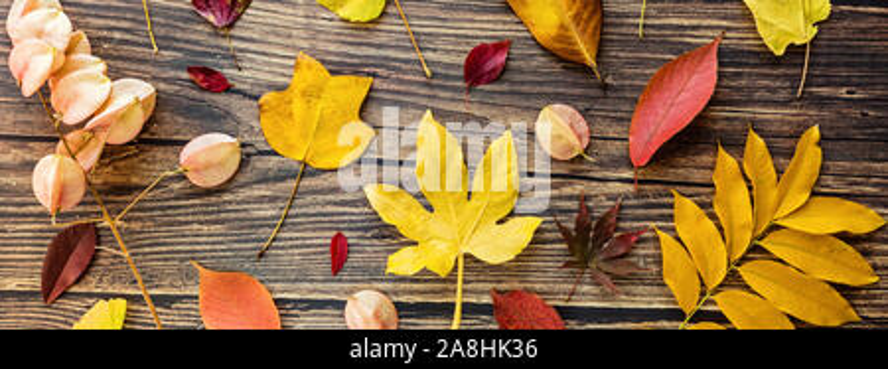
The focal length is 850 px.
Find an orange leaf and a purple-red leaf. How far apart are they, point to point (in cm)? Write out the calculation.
Orange leaf: pixel (235, 302), depth ~ 41.9 cm
Purple-red leaf: pixel (673, 101), depth ~ 41.4 cm
Gap in the image plane ~ 23.7 cm
Depth gap = 41.9 - 41.4 = 0.5 cm
Distance = sqrt(gap in the image plane**2 + depth gap**2) = sqrt(23.7**2 + 0.5**2) = 23.7 cm
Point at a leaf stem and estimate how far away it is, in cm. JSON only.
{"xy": [105, 218], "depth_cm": 42.4}
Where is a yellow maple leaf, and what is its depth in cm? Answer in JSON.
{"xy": [454, 208], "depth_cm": 41.6}
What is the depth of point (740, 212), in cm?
42.0
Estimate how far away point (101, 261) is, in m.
0.427
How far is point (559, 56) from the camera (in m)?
0.429
